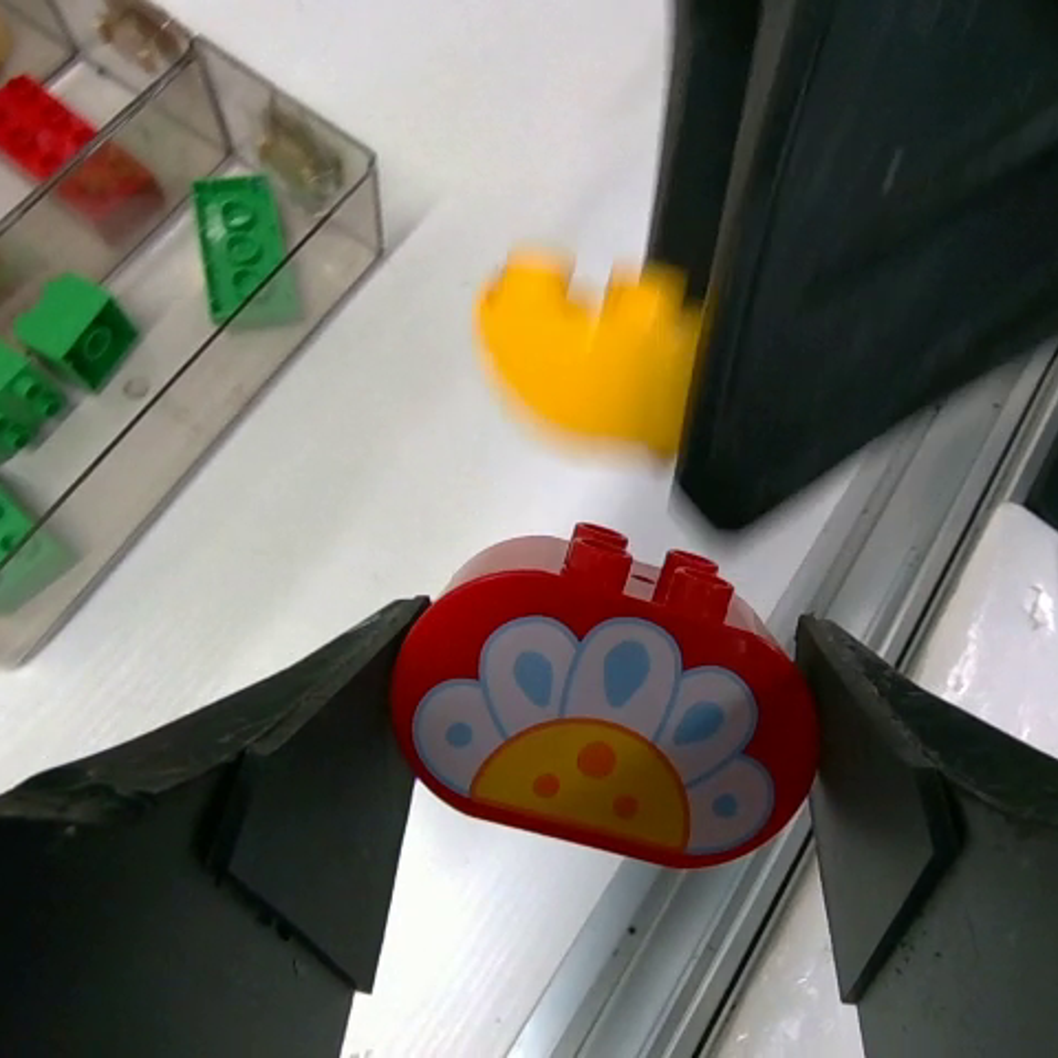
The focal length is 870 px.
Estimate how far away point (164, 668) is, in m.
0.320
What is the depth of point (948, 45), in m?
0.095
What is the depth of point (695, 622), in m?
0.120
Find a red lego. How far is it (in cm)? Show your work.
Location: (591, 695)
Opposite edges: (407, 638), (817, 744)
Span in pixels = √((817 − 407)² + (744 − 638)²) = 423 px
Physical span ≈ 6.0 cm
Depth = focal length × physical span ÷ span in pixels = 870 × 6.0 ÷ 423 = 12.3 cm
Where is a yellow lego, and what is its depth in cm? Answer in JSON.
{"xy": [600, 373], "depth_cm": 11.6}
